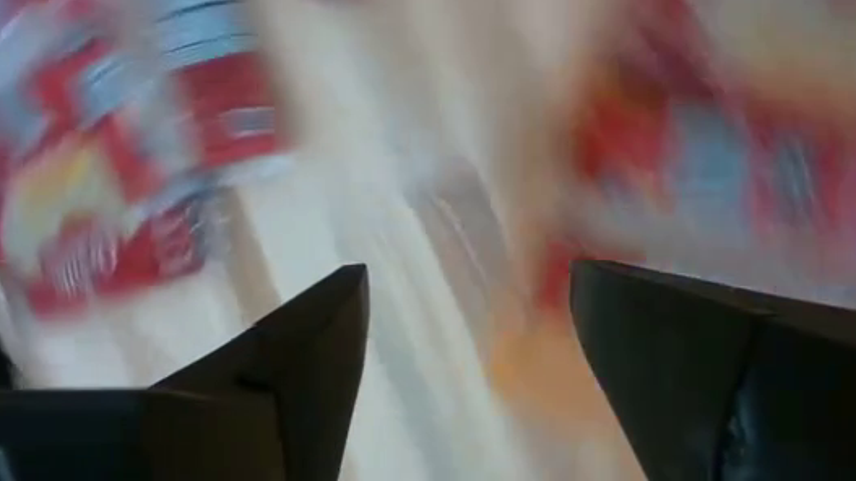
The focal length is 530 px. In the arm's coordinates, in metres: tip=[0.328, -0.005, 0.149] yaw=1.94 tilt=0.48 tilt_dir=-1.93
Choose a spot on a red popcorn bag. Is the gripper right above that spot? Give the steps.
Red popcorn bag: at (754, 142)
Where the gripper would land: (548, 226)
Error right in the image ≈ 0.077 m
Error up in the image ≈ 0.036 m
Image right, in the arm's axes = (cos(yaw), sin(yaw)) = (cos(1.94), sin(1.94)) = (-0.361, 0.933)
Image up, in the arm's axes = (-sin(yaw), cos(yaw)) = (-0.933, -0.361)
Move = error right × image right + error up × image up = 0.077 × (-0.361, 0.933) + 0.036 × (-0.933, -0.361) = (-0.061, 0.059) m
New position = tip + move = (0.328, -0.005) + (-0.061, 0.059) = (0.267, 0.054) m
Length of the move = √((-0.061)² + 0.059²) = 0.085 m
Lined up (within 0.02 m)? 0.085 ≥ 0.02, so no
